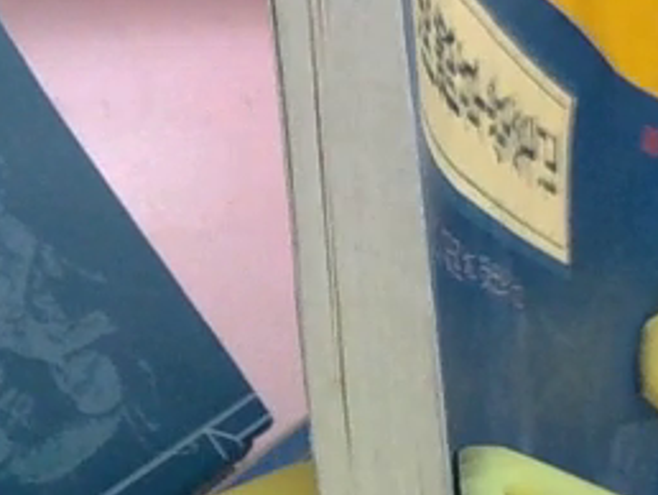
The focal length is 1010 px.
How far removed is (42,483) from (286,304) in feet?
0.331

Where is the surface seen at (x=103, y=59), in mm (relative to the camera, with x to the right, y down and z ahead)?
(-66, -55, 294)

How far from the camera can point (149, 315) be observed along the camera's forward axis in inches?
8.87

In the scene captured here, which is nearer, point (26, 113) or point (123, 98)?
point (26, 113)

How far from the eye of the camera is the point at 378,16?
2.62 inches

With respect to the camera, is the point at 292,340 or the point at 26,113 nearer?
the point at 26,113

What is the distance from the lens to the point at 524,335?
16.5 centimetres

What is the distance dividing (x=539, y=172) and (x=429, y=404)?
4.27 inches

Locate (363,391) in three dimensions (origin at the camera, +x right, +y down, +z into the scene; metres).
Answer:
(0.002, 0.009, 0.068)

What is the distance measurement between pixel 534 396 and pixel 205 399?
0.262ft

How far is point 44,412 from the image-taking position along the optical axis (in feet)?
0.650

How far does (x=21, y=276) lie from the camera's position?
21.0 cm

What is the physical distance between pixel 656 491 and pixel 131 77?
0.598ft

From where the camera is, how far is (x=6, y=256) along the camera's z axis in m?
0.210

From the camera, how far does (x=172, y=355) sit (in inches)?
8.80

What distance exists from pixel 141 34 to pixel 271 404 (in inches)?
5.00

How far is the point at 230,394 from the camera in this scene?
0.740 feet

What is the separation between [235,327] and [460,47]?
13.6 centimetres

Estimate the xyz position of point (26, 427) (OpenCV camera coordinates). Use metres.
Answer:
(-0.055, 0.032, 0.194)

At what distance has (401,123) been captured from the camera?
6.7cm
